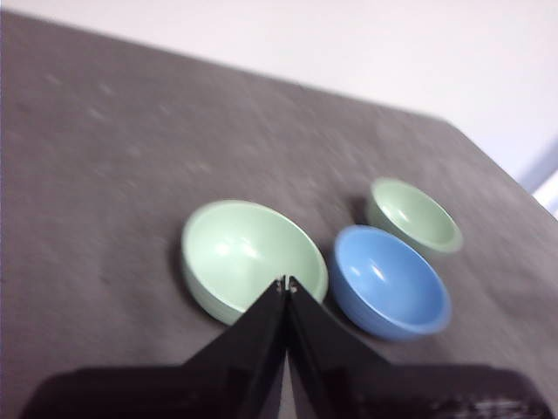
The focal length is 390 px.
Straight-line distance, pixel (7, 229) to pixel (193, 248)?
a. 3.0 in b. 6.1 in c. 4.3 in
b.
Pixel (116, 123) and pixel (7, 229): which of them is farther from the lens?
a. pixel (116, 123) b. pixel (7, 229)
a.
depth of pixel (188, 276)
a. 8.2 in b. 5.1 in c. 12.9 in d. 20.5 in
c.
Tell me the distance from the camera to pixel (327, 186).
a. 24.2 in b. 39.5 in
a.
How far does pixel (193, 248) lie from the point of view of this shot?
a. 6.5 in b. 14.1 in
b.
How far does pixel (110, 152) lie from the point of view of this shot?
a. 40.7 in b. 12.2 in c. 18.2 in d. 27.2 in
c.
